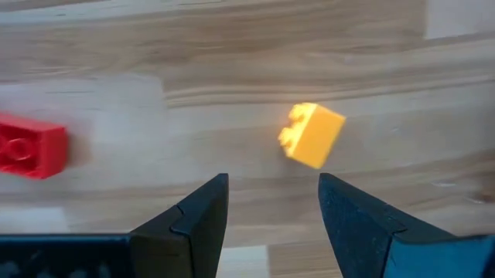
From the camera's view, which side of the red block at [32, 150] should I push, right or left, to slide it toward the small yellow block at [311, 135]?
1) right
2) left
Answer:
2
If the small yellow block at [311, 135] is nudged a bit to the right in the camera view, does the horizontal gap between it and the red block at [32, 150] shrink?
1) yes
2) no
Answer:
2
